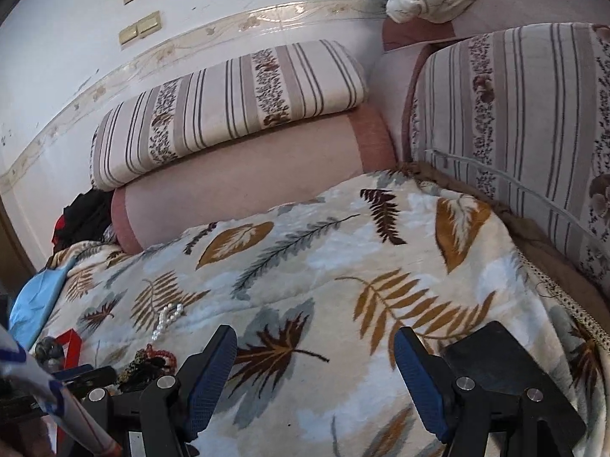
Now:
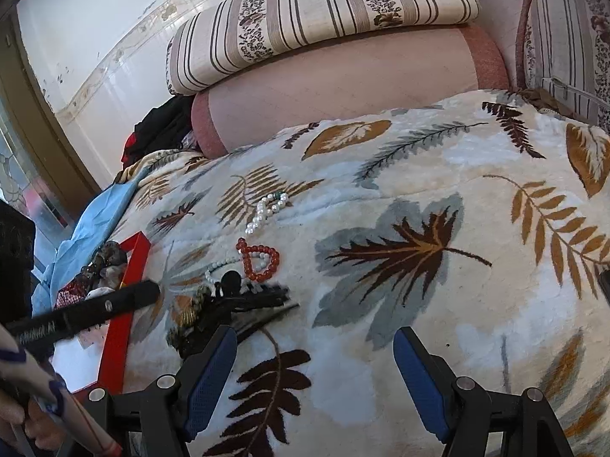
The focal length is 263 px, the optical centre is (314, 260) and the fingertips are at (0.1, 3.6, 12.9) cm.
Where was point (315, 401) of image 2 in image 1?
out of view
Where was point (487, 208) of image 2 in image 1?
[333, 309]
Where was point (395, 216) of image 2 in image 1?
[260, 324]
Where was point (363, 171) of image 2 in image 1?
[241, 282]
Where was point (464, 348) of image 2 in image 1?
[302, 426]
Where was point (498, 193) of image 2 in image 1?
[345, 294]
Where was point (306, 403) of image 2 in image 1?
out of view
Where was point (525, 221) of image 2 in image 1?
[367, 317]
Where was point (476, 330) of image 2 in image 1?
[311, 412]
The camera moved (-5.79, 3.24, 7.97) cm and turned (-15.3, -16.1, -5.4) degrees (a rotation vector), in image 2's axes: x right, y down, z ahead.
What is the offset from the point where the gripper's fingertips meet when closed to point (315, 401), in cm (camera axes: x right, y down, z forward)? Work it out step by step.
In image 1: out of view, so can't triangulate
Estimated depth: about 14.8 cm
Right of the camera: about 0.1 cm
Down from the camera: about 8.9 cm
Offset = (right, down, depth) - fingertips = (0.1, 8.9, 14.8) - (0.1, 3.6, 12.9) = (0.0, 5.3, 1.9) cm
If I closed now, would that point be between the fingertips? no
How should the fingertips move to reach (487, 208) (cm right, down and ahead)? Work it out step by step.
In image 1: (333, 309)
Lens distortion: too large to triangulate
Estimated depth: about 20.1 cm
Right of the camera: about 16.0 cm
Down from the camera: about -4.8 cm
Offset = (right, down, depth) - fingertips = (16.0, -4.8, 20.1) - (0.1, 3.6, 12.9) = (15.9, -8.4, 7.2) cm
If I closed now, would that point be between the fingertips? no
